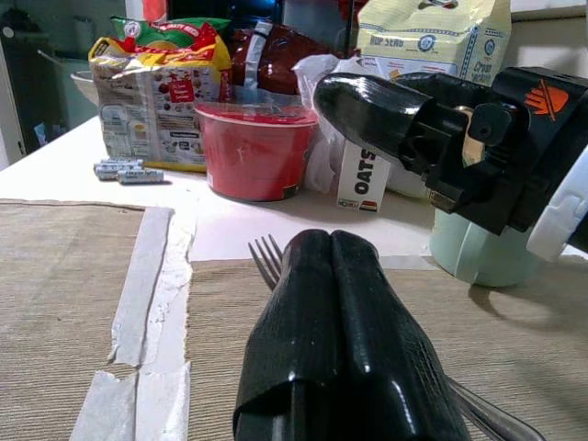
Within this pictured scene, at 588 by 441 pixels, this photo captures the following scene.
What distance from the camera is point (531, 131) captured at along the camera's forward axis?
0.417ft

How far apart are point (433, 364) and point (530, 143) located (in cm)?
10.0

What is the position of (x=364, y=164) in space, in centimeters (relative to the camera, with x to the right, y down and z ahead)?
(6.5, -5.4, 36.4)

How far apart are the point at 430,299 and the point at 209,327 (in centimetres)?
14.9

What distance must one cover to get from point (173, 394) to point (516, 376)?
0.583 ft

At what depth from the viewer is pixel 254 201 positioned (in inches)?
15.17

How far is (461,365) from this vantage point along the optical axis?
0.20 m

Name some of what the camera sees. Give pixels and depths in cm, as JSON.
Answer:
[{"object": "tines", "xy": [267, 257], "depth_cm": 28.7}]

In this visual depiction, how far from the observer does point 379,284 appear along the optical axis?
7.5 centimetres

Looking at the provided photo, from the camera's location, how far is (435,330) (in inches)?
8.97

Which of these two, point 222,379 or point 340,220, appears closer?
point 222,379

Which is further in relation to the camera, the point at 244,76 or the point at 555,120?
the point at 244,76

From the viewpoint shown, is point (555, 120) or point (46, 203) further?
point (46, 203)

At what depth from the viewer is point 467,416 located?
0.571 ft

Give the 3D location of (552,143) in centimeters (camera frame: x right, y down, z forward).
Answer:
(8.5, -2.5, 12.3)

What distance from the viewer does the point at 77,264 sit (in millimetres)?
252

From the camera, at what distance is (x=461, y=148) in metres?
0.14

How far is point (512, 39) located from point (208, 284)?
465 millimetres
